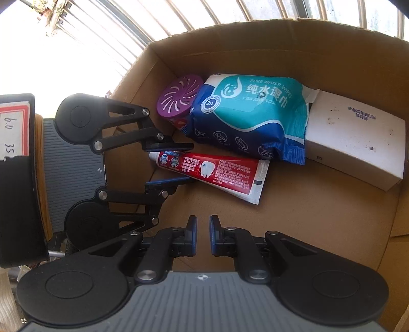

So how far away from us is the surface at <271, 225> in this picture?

Around 155 millimeters.

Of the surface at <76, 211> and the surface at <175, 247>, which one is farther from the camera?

The surface at <76, 211> is deeper.

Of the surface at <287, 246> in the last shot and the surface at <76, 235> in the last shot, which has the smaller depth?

The nearer one is the surface at <287, 246> in the last shot.

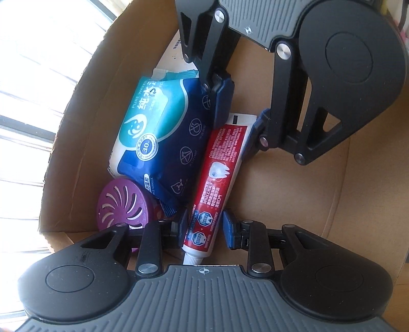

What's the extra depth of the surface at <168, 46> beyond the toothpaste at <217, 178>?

Roughly 35 millimeters farther from the camera.

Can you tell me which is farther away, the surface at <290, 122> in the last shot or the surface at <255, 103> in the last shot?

The surface at <255, 103> in the last shot lies farther out.

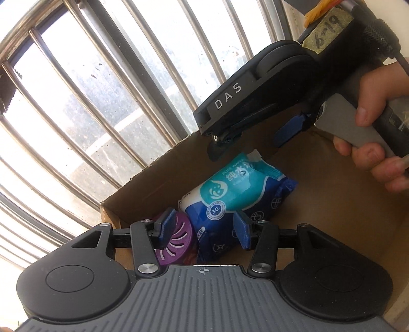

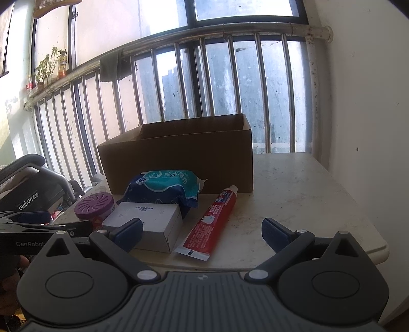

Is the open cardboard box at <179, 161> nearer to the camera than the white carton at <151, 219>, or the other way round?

That's the white carton.

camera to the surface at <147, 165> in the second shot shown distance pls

Approximately 129 millimeters.

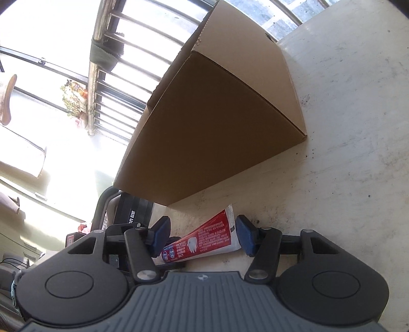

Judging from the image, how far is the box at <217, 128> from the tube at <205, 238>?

Somewhere around 90 millimeters.

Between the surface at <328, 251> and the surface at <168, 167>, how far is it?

Straight line: 178 millimeters.

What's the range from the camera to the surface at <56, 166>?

Close to 947 millimeters.

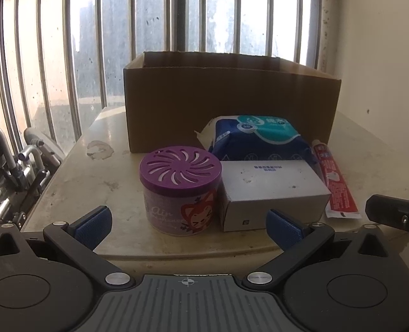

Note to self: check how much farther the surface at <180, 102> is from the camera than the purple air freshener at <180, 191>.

My estimate is 106 millimeters.

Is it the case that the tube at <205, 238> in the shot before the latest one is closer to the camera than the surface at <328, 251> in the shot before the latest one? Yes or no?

No

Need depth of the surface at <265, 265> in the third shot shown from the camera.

Looks like 64 millimeters.

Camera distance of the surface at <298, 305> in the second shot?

It's roughly 41 millimeters from the lens.

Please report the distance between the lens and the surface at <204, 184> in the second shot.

Roughly 147 millimeters from the viewpoint.

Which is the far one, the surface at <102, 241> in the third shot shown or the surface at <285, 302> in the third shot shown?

The surface at <102, 241> in the third shot shown is further.

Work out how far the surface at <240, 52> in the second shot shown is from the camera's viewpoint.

Roughly 192 millimeters.

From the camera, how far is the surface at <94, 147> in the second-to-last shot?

That's 1471 millimeters.

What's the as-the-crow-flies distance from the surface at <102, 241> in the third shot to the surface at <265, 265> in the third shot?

Somewhere around 71 millimeters.

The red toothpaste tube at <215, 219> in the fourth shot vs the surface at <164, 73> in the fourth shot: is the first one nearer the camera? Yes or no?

Yes

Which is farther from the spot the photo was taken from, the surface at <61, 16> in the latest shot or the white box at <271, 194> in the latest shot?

The more distant is the surface at <61, 16> in the latest shot.

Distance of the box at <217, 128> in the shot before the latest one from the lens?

Around 144 millimeters.

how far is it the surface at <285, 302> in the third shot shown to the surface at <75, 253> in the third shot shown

The distance is about 80 millimeters.

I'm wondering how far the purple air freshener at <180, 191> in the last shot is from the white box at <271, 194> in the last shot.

Estimated: 75 millimeters.

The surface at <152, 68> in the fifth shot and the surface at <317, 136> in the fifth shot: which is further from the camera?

It's the surface at <152, 68> in the fifth shot.

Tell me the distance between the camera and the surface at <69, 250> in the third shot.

It's about 61 millimeters away.

